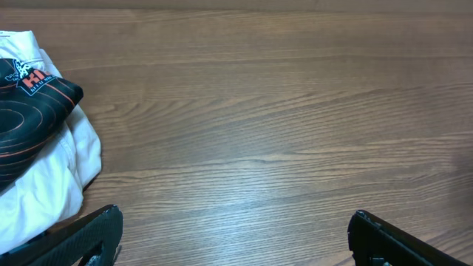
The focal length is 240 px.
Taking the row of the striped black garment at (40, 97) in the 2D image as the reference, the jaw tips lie below it.
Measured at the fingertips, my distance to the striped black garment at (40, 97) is 0.303 metres.
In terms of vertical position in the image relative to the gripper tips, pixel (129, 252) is further down.
